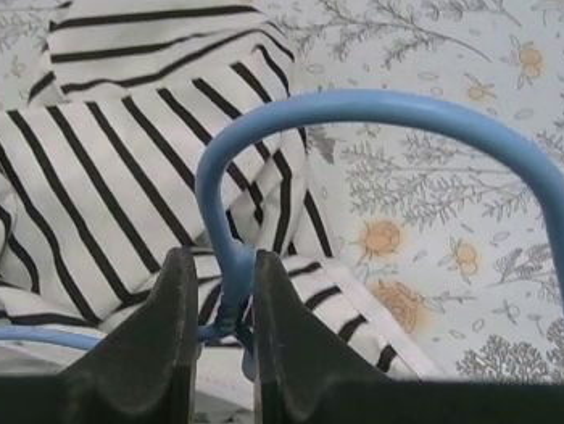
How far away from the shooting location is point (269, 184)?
0.32 meters

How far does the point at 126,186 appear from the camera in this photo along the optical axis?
0.982 feet

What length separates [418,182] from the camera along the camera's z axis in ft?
1.17

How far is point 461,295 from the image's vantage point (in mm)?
337

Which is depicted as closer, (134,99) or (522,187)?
(134,99)

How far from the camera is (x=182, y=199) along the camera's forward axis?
295 millimetres

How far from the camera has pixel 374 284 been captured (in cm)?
33.8

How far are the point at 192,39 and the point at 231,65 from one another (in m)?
0.05

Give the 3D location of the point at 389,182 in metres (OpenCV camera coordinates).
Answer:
(0.059, -0.016, 0.356)

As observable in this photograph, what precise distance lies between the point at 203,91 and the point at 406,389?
28.1cm

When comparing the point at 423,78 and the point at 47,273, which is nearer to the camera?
the point at 47,273

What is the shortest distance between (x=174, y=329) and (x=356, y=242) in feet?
0.84

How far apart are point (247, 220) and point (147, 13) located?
13.2 cm

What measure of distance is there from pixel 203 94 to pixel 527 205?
0.19 meters

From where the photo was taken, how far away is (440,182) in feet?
1.17

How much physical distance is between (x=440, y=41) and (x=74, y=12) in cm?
21.5

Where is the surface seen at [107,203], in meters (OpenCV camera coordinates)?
(-0.083, -0.004, 0.297)

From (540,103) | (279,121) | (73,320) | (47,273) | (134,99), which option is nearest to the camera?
(279,121)

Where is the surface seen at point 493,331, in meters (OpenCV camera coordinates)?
(0.107, 0.060, 0.332)

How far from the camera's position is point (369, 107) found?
97mm

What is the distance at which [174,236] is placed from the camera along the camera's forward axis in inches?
11.42

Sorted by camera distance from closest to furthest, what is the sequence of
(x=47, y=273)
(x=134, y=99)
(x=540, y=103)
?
(x=47, y=273) → (x=134, y=99) → (x=540, y=103)

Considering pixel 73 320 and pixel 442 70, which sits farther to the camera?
pixel 442 70
